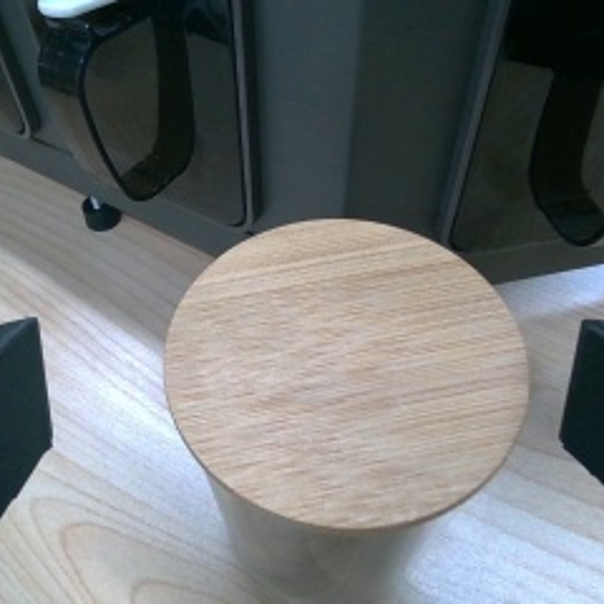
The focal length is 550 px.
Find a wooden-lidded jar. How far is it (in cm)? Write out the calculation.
Pixel: (346, 366)
Endpoints: (167, 373), (527, 373)
Size in the image = 527 - 167 = 360 px
True size ≈ 6.3 cm
Depth = focal length · true size / size in the image = 550 · 6.3 / 360 = 9.6 cm
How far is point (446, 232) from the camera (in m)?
0.156
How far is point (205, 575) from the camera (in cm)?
15.7
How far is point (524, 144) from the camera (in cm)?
13.8
